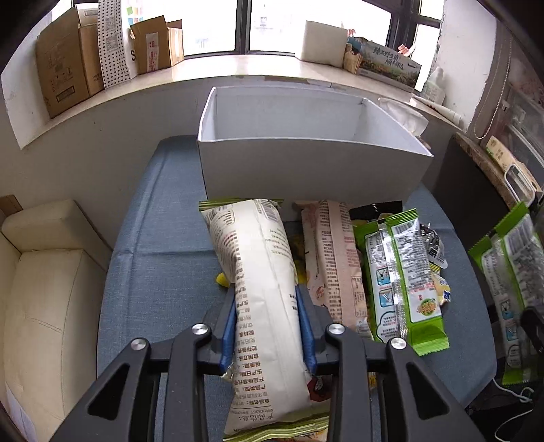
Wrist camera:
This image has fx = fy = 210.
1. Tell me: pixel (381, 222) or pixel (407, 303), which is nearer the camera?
pixel (407, 303)
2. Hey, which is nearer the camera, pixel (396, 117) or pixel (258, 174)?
pixel (258, 174)
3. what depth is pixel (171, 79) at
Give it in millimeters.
322 millimeters
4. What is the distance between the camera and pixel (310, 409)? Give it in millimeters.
71 millimeters
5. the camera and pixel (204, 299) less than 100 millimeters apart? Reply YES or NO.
NO
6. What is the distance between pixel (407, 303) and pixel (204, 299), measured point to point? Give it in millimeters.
199 millimeters
